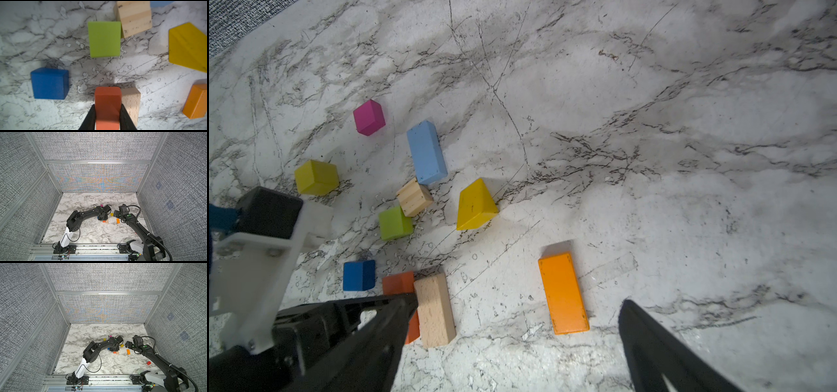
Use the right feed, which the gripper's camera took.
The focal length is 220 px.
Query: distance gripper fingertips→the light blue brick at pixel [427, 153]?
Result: 19.0 cm
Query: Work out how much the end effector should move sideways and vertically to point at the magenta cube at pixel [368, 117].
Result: 17.2 cm left, 4.1 cm up
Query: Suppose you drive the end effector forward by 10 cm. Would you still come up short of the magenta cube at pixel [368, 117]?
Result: yes
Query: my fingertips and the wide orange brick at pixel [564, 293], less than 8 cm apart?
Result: no
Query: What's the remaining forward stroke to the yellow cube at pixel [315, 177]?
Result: 18.1 cm
